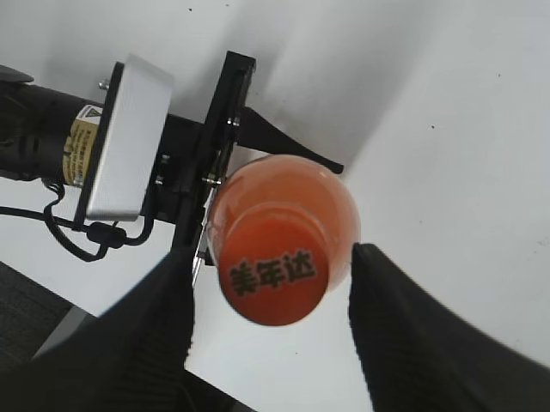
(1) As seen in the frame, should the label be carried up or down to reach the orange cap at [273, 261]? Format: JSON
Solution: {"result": "down"}
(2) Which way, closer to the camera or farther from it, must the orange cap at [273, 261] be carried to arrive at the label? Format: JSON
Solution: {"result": "farther"}
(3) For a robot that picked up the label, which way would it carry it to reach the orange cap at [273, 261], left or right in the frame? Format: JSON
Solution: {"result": "right"}
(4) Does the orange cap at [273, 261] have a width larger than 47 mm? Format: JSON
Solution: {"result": false}
